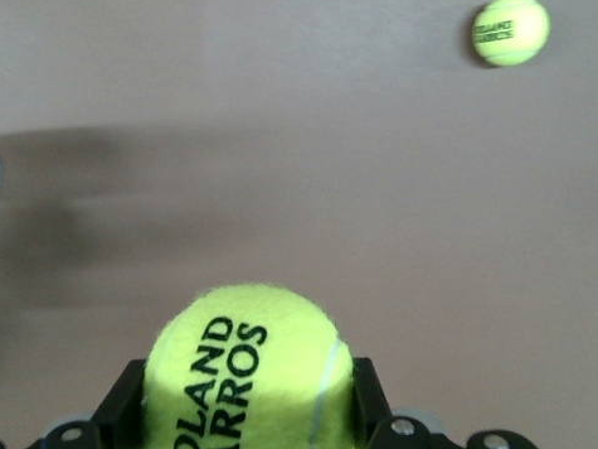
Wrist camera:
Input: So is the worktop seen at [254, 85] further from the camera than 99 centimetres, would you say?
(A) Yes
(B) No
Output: (B)
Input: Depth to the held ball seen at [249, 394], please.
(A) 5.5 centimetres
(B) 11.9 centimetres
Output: (B)
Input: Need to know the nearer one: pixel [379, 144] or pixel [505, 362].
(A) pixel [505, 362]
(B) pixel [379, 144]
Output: (B)
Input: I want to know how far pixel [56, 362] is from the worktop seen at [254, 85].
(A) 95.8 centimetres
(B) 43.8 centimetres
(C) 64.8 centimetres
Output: (B)
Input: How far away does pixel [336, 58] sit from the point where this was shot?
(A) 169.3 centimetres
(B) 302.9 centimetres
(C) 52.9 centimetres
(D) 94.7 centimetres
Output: (C)
